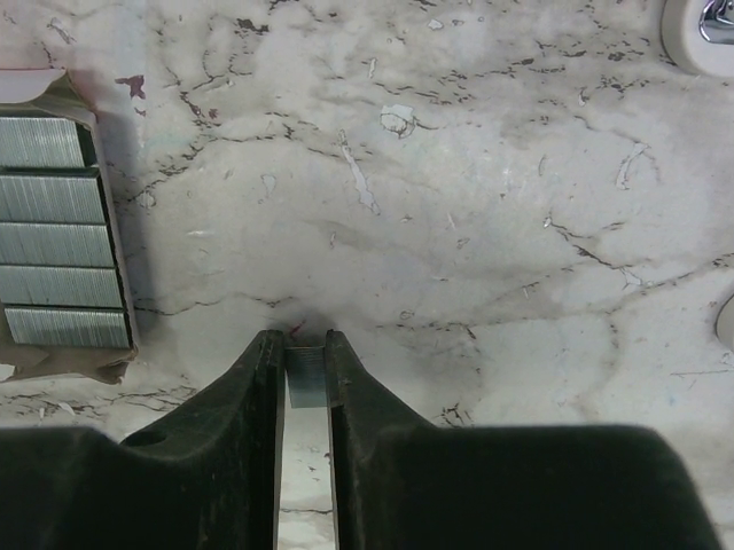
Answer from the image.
Which one's nearer, the spot at [506, 334] or the spot at [201, 232]?
The spot at [201, 232] is nearer.

Identify the one closer to the camera: the spot at [699, 458] or the spot at [140, 242].
The spot at [140, 242] is closest.

delta depth the spot at [162, 59] vs the spot at [562, 524]? Roughly is fine.
The spot at [162, 59] sits 0.08 metres further back.

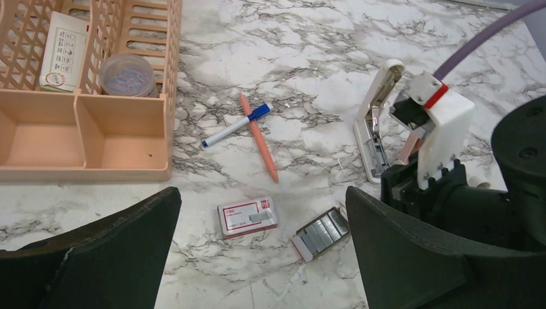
Which one's nearer, the orange pen at [259, 139] or the peach desk organiser at [83, 129]?
The peach desk organiser is nearer.

Identify the one closer to the camera: the red-and-white box at [248, 216] or the spot at [301, 51].
The red-and-white box at [248, 216] is closest.

delta depth the marble table at [308, 51] vs the spot at [289, 132]? Roughly is fine.
The marble table at [308, 51] sits 0.07 metres further back.

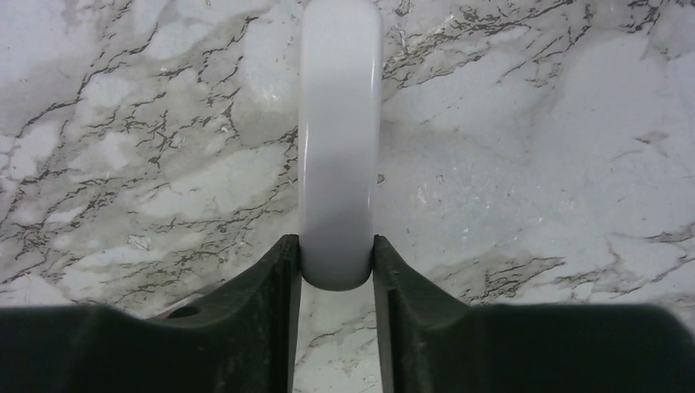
Which one's nearer, the spot at [472, 287] or the stapler at [339, 139]?
The stapler at [339, 139] is nearer.

Identify the one closer to the camera: the spot at [304, 106] or the spot at [545, 265].
The spot at [304, 106] is closest.

delta depth the spot at [196, 177] vs the spot at [388, 266]? Roughly is fine.
The spot at [196, 177] sits 0.06 metres further back.

